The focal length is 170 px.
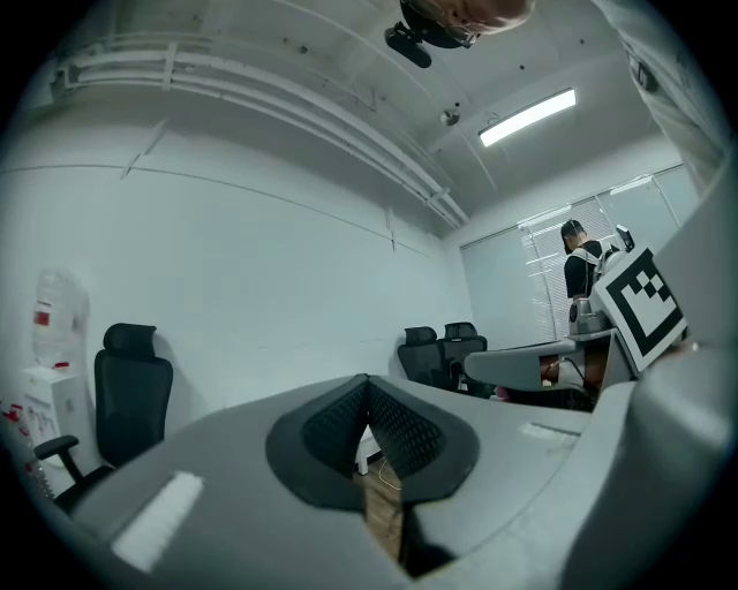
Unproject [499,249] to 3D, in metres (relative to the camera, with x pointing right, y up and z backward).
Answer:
(1.943, 0.609, -2.174)

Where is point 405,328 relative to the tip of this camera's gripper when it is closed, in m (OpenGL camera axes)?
(0.333, -0.301, -1.447)

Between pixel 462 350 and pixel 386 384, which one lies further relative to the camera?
pixel 462 350

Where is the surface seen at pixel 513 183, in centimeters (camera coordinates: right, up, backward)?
(227.1, 167.4, -198.1)

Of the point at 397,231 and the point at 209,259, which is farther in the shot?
the point at 397,231

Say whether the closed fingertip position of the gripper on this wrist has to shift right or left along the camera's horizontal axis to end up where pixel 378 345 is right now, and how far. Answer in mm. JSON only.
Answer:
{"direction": "right", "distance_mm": 81}

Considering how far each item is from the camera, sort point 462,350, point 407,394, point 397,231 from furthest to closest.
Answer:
point 397,231 > point 462,350 > point 407,394

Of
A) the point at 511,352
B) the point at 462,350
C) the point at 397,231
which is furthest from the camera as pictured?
the point at 397,231

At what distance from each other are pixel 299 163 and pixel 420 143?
6.186ft

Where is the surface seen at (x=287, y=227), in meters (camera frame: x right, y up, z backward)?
(-0.584, 0.459, -1.156)

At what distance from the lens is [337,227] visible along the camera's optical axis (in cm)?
145.8

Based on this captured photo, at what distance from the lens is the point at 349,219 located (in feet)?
5.20

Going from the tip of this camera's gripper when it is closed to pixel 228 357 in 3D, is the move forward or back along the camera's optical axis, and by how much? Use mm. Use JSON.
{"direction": "forward", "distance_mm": 633}

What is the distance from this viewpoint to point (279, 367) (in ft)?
2.97

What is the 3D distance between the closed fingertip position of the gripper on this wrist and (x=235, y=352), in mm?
1020

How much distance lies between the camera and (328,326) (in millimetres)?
1177

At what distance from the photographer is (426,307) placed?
79.57 inches

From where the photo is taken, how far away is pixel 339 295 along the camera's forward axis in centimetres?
130.2

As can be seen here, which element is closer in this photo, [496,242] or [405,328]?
[405,328]

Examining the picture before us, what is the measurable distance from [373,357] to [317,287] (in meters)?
0.71

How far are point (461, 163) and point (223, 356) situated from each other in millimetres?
3808

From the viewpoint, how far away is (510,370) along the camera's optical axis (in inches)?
4.25

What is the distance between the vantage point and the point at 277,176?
1.18 meters

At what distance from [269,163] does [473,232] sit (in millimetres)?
2873

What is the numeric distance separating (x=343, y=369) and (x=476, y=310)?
218.2cm

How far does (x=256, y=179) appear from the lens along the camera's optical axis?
41.58 inches

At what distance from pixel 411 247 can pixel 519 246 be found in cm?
159.1
